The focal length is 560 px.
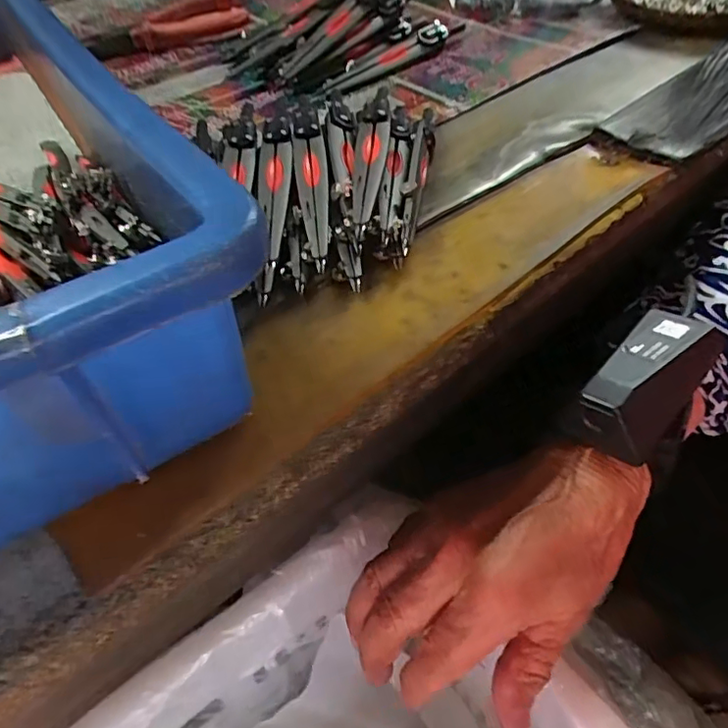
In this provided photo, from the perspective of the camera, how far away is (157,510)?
16.3 cm

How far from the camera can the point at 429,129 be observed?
28.4 cm

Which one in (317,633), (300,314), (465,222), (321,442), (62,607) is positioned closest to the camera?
(62,607)

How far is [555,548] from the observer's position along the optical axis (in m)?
0.217

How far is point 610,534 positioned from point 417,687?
104 mm

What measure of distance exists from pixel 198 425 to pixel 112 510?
0.036 metres

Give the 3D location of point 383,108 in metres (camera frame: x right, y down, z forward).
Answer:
(0.009, -0.126, 0.274)

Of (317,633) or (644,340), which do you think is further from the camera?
(317,633)

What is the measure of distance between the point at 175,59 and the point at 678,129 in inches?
13.13

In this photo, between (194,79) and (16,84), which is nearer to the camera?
(16,84)

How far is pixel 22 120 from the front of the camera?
0.823ft

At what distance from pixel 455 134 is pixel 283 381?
18.1 cm

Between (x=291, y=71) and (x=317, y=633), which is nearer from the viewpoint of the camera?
(x=317, y=633)

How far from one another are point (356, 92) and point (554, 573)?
0.956 ft

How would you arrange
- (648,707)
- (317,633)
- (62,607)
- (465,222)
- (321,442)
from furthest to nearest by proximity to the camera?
(648,707) > (317,633) > (465,222) > (321,442) > (62,607)

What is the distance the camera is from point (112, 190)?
177mm

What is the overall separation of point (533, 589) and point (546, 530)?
2.3 centimetres

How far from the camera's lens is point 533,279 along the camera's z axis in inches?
8.67

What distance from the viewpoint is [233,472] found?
17.0cm

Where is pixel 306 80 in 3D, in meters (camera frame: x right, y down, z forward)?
(-0.036, -0.176, 0.348)

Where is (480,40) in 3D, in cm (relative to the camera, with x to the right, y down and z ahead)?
(8.3, -23.2, 40.0)

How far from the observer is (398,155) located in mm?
268

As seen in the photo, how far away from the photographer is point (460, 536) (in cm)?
22.6
